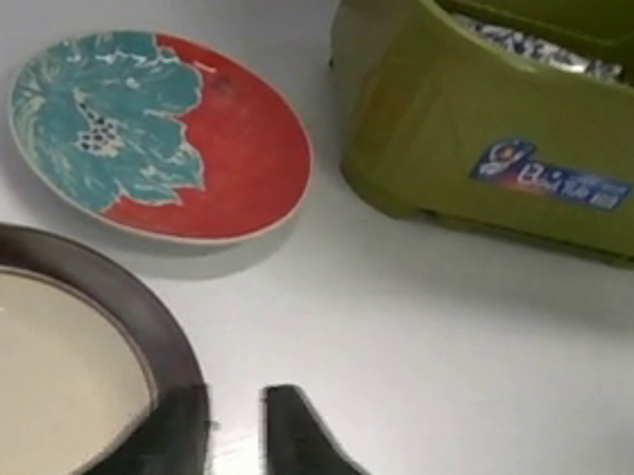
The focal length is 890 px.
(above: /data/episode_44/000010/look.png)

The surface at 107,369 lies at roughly 479 mm from the camera.
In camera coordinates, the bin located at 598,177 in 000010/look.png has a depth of 635 mm.
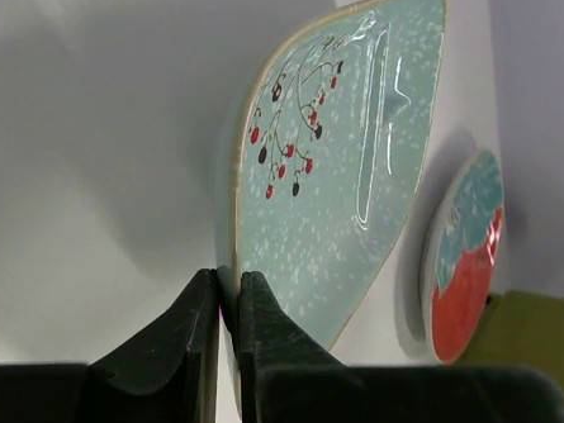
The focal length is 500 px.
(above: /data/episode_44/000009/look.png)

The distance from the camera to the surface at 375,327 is 393 mm.
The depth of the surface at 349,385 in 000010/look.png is 545 mm.
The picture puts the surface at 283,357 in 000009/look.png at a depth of 81 mm.
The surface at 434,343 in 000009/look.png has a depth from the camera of 461 mm.
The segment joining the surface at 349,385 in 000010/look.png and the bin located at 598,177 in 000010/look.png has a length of 239 mm.
